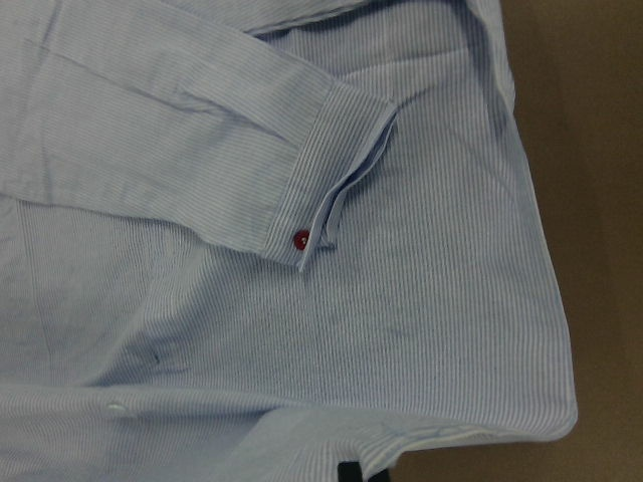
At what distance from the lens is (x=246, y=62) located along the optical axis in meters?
0.305

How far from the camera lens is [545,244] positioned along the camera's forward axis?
260 millimetres

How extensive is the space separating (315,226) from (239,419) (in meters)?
0.150

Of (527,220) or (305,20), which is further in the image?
(305,20)

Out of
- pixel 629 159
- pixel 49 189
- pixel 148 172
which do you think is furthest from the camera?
pixel 49 189

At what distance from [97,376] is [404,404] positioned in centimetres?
24.4

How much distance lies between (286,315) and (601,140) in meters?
0.215

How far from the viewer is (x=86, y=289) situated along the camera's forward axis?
37.9 cm

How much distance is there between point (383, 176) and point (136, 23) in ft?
0.704

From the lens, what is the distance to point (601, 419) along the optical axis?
25.9 centimetres

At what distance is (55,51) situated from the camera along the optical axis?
0.367 meters

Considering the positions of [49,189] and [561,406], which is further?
[49,189]

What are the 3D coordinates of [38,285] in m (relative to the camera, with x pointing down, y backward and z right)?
(0.040, -0.397, -0.243)

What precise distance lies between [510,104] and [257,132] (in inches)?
6.24

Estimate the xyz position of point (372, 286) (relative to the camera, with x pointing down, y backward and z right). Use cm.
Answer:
(3.0, -29.6, 3.1)

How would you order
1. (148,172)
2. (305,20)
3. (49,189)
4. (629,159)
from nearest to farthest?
(629,159), (305,20), (148,172), (49,189)

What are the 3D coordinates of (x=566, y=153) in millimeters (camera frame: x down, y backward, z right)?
(-47, -253, 132)

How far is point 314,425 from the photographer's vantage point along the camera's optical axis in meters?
0.227

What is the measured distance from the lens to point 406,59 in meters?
0.274

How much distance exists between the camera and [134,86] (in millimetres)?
346

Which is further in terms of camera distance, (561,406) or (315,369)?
(315,369)

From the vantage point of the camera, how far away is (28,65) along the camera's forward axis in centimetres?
37.9

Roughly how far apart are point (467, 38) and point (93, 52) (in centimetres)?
27.4
